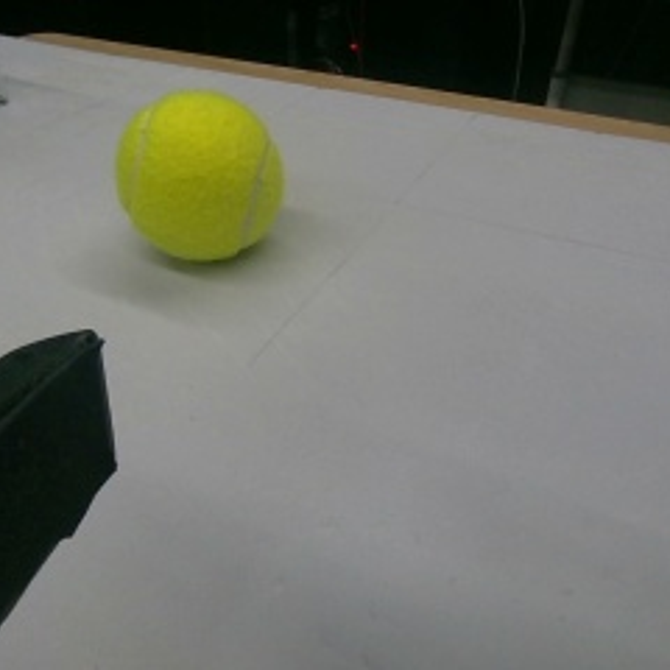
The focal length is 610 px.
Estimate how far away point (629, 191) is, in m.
0.322
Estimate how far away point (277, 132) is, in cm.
37.6
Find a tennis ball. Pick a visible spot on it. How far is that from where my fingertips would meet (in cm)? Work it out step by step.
Where the fingertips would meet: at (404, 370), depth: about 11.2 cm
Tennis ball: at (199, 166), depth: about 21.5 cm
Forward = object depth - fingertip depth = 21.5 - 11.2 = 10.3 cm
Right of the fingertips: about -6.4 cm
Down from the fingertips: about -6.6 cm
Straight-line distance = sqrt(forward^2 + right^2 + down^2) = sqrt(10.3^2 + (-6.4)^2 + (-6.6)^2) = 13.8 cm
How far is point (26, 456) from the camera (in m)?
0.067
